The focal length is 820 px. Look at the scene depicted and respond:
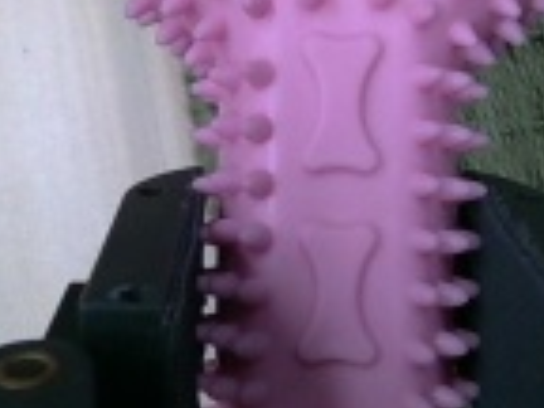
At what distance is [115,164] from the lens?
267 millimetres

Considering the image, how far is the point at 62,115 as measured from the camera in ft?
0.89

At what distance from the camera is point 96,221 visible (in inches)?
10.47

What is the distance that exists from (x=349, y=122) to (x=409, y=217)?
0.033 ft

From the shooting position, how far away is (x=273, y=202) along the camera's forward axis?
76mm

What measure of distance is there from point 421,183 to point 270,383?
0.074 ft

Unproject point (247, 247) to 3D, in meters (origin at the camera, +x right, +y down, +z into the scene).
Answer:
(-0.002, 0.004, 0.076)

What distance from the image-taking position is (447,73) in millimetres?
73

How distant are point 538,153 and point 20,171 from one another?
164 millimetres

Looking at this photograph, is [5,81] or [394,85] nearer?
[394,85]

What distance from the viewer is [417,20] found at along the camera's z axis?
0.07 meters

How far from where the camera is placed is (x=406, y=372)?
74 millimetres

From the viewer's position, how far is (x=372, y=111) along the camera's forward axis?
7.4 centimetres

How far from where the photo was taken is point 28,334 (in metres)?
0.27

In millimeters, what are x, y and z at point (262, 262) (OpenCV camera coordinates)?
(-1, 5, 76)

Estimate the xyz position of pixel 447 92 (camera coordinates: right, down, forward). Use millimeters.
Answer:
(16, -10, 74)

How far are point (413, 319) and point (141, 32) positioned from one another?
0.699ft
